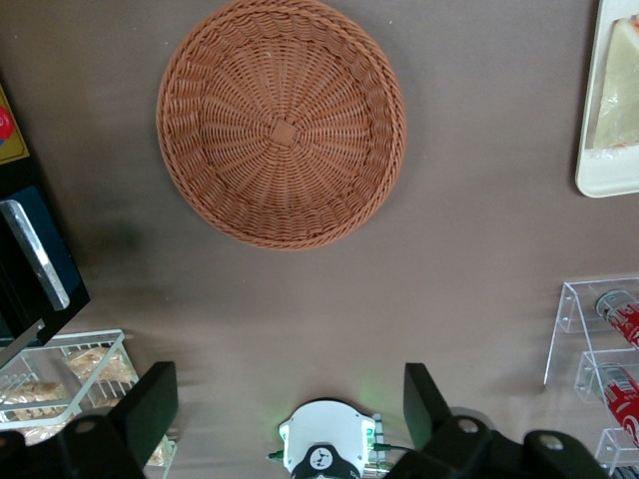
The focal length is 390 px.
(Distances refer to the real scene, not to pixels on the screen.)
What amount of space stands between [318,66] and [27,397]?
65.1 centimetres

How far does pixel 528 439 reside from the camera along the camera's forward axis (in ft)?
0.32

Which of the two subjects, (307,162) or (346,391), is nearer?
(307,162)

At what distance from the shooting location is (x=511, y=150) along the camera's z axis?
50.6 centimetres

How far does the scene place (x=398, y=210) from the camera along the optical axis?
0.55m

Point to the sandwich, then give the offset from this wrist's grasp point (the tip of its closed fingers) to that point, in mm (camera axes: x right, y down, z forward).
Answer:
(619, 86), offset (368, -242, 298)

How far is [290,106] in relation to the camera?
1.560ft

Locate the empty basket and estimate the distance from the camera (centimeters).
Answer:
(282, 122), 48.5 centimeters

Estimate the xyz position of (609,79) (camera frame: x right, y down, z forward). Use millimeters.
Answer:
(341, -197, 458)

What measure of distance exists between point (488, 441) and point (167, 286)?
0.60 metres

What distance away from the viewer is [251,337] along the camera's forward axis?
0.67 meters

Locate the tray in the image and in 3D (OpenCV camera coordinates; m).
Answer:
(599, 179), at (0.371, -0.088, 0.514)

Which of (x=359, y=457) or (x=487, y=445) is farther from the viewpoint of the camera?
(x=359, y=457)

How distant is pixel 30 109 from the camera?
19.70 inches

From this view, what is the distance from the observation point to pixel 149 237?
582mm

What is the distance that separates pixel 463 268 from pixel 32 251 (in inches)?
22.92

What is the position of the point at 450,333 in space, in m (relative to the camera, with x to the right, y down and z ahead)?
(0.216, 0.150, 0.651)

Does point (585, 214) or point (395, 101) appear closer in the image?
point (395, 101)

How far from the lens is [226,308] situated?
64.0 centimetres

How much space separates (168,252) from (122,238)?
0.07m
